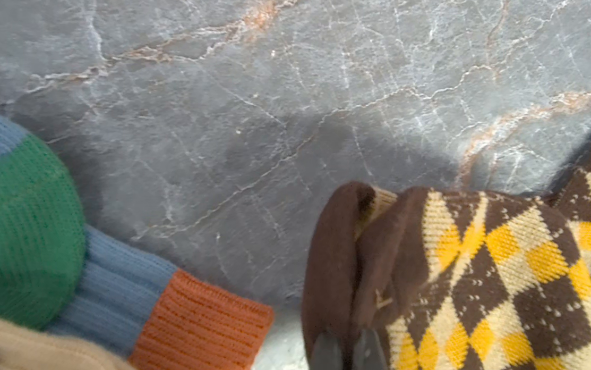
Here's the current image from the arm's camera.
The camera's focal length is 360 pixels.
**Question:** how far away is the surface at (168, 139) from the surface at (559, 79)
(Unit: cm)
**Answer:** 19.1

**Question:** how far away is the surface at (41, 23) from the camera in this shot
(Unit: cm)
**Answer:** 13.9

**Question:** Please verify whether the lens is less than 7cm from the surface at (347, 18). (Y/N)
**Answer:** N

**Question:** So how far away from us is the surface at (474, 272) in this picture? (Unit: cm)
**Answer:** 15.1

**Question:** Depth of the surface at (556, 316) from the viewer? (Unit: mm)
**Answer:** 146

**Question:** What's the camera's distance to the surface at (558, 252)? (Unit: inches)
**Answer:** 5.8

